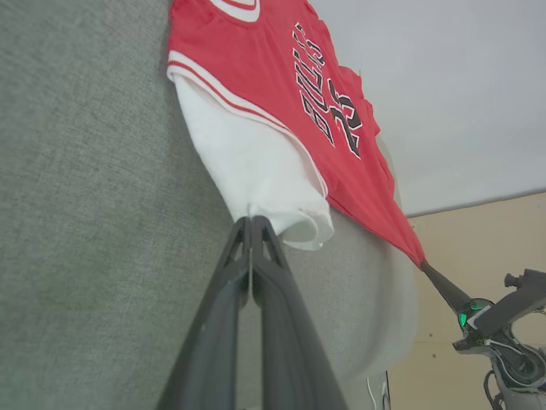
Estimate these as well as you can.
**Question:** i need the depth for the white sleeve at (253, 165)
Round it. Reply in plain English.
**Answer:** The white sleeve at (253, 165) lies at roughly 7 in from the camera.

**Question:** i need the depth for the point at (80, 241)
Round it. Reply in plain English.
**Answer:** The point at (80, 241) lies at roughly 5 in from the camera.

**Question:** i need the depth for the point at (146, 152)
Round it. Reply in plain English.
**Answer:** The point at (146, 152) lies at roughly 6 in from the camera.

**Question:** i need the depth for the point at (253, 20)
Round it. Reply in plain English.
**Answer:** The point at (253, 20) lies at roughly 9 in from the camera.

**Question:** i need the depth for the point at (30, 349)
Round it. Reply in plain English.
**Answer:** The point at (30, 349) lies at roughly 4 in from the camera.

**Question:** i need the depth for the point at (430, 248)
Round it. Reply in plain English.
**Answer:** The point at (430, 248) lies at roughly 50 in from the camera.

